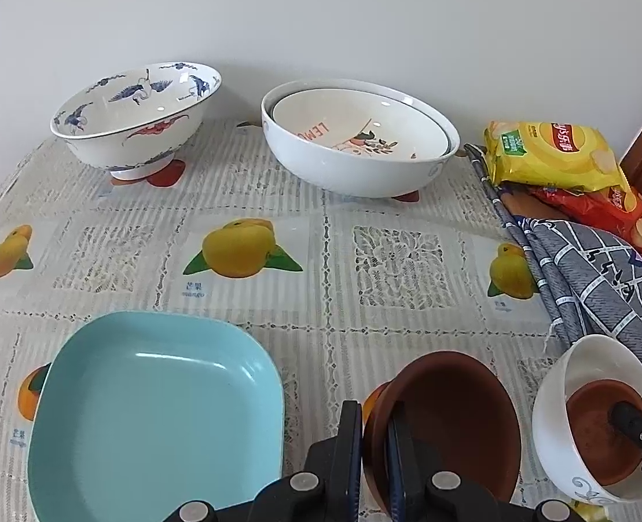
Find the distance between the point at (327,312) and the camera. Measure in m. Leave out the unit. 0.25
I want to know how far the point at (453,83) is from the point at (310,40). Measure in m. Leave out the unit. 0.19
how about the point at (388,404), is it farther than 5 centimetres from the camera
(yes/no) Yes
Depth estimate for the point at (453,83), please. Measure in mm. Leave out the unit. 413
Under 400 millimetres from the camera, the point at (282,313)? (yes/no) Yes
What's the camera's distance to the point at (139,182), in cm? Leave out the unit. 33
